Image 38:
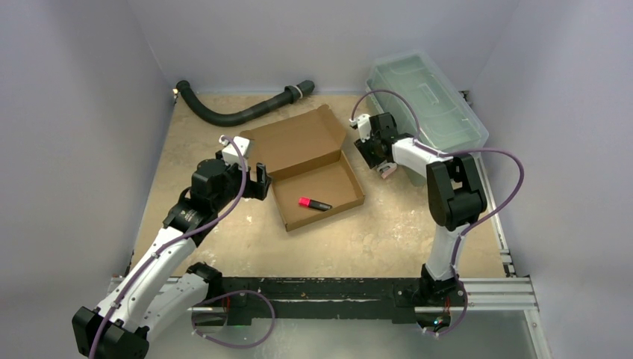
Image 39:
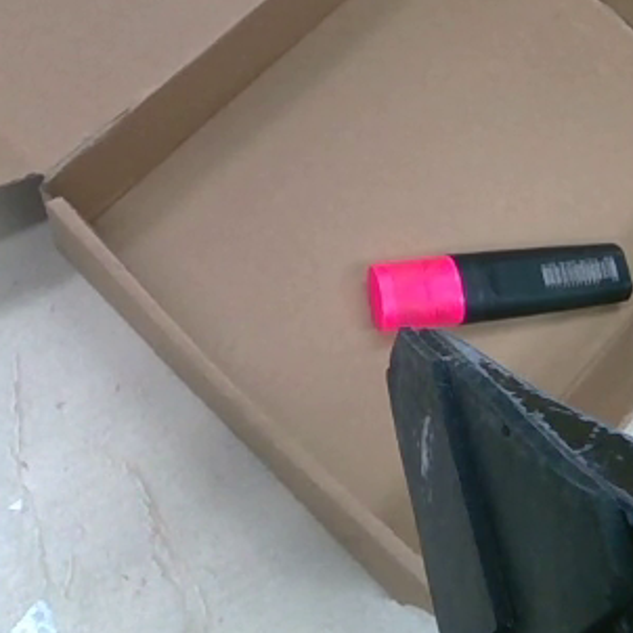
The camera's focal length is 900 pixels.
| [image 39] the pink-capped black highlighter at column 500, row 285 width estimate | 3 centimetres |
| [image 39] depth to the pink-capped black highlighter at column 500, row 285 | 34 centimetres |
